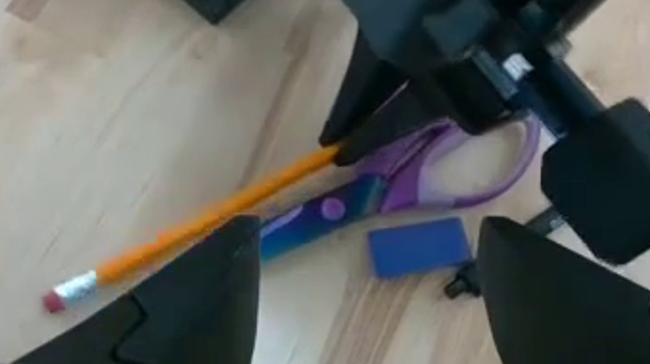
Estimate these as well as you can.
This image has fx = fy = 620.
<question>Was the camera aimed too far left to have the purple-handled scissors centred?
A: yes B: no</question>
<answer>A</answer>
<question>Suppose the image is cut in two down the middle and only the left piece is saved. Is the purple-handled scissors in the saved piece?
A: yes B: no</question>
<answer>B</answer>
